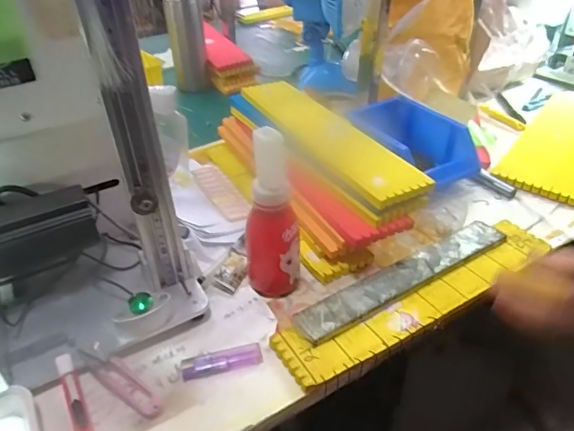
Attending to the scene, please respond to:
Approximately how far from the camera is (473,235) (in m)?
0.569

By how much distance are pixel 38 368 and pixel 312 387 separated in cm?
26.0

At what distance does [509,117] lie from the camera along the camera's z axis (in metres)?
0.876

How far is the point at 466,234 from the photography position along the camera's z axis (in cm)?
57.1

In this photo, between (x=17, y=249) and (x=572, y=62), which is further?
(x=572, y=62)

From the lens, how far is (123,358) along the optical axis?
1.484 ft

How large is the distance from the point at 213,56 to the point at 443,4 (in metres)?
0.572

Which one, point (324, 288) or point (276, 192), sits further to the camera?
point (324, 288)

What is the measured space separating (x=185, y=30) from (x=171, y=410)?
0.871 meters

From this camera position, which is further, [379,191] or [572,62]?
[572,62]

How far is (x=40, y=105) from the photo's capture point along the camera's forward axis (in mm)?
442

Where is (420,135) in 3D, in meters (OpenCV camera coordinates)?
(0.212, -0.128, 0.747)

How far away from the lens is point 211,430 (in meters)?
0.398

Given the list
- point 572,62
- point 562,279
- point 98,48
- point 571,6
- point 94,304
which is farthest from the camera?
point 571,6

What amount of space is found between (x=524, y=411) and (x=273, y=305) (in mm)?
845

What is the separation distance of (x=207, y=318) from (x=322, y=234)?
0.525 ft

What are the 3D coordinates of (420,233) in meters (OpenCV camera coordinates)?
(0.173, 0.023, 0.609)

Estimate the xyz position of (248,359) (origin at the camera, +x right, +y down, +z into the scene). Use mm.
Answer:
(-38, 141, 451)

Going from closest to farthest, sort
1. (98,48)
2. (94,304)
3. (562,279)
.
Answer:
1. (98,48)
2. (562,279)
3. (94,304)

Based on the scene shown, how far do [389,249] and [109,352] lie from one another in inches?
13.58

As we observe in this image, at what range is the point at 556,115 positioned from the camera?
847 mm

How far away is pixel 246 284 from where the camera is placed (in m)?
0.535

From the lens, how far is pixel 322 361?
17.22 inches
